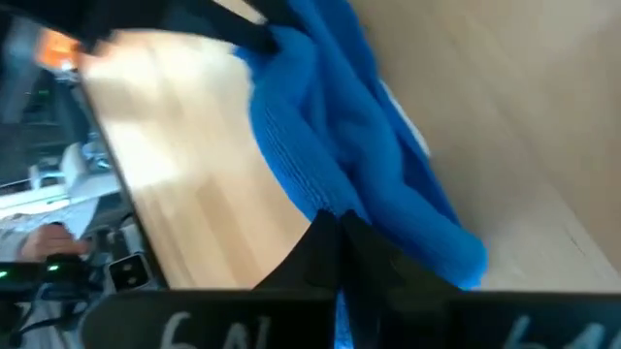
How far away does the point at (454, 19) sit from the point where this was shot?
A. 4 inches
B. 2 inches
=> A. 4 inches
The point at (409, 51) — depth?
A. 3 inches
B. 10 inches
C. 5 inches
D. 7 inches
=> C. 5 inches
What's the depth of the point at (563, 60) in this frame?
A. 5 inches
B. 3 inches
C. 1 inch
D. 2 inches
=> B. 3 inches
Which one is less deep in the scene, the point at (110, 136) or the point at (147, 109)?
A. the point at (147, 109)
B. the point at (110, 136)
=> A. the point at (147, 109)
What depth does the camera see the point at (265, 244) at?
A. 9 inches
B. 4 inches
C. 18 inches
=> A. 9 inches
